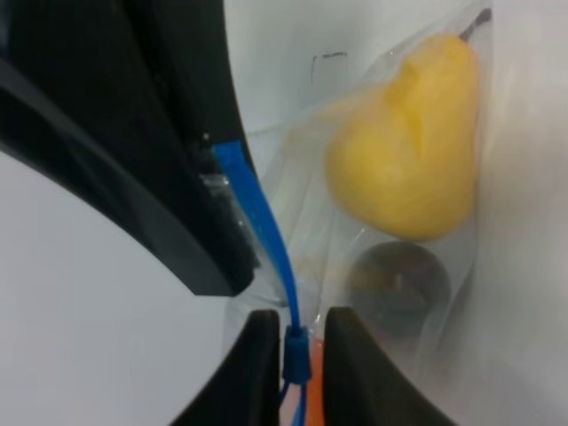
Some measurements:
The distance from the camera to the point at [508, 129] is 23.1 cm.
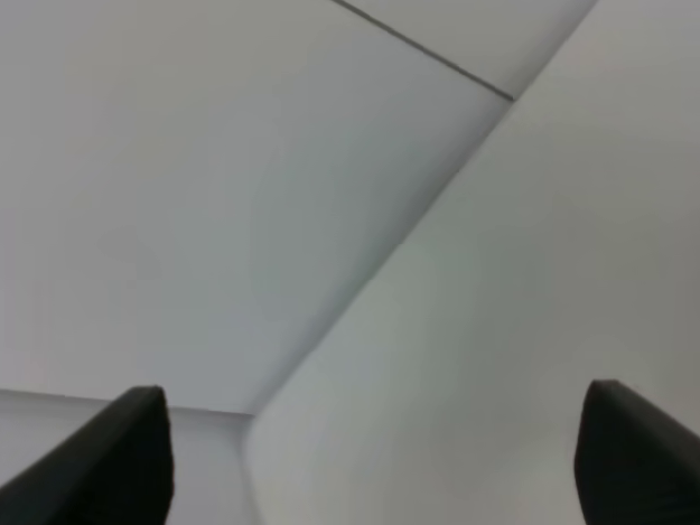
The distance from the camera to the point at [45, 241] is 52.6 cm.
